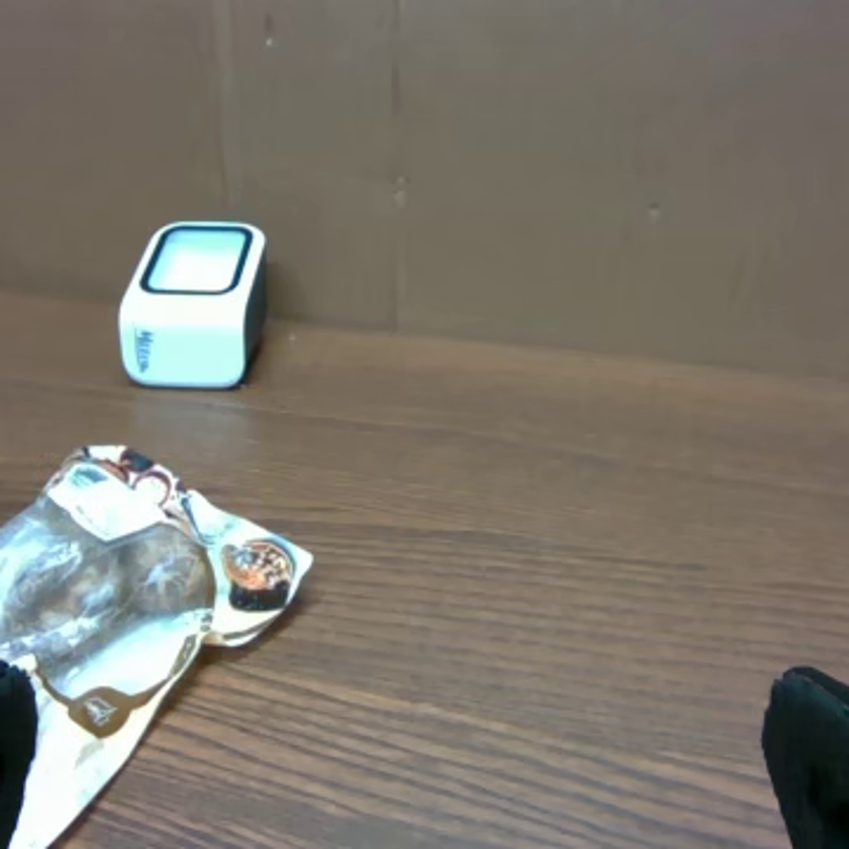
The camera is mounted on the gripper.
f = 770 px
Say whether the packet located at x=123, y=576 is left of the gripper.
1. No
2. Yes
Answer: 2. Yes
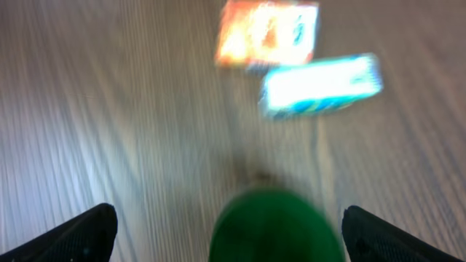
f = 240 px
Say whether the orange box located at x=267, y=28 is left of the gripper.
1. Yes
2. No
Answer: 2. No
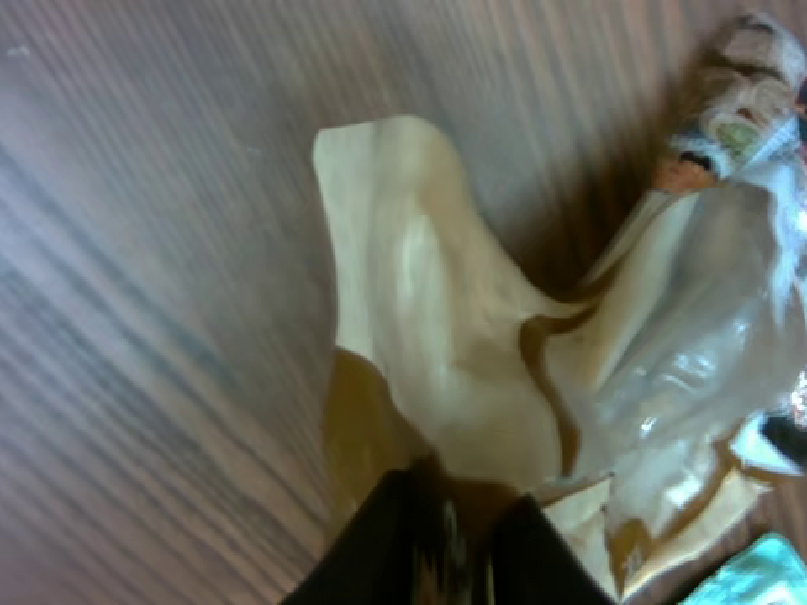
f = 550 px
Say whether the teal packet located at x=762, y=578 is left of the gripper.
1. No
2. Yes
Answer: 1. No
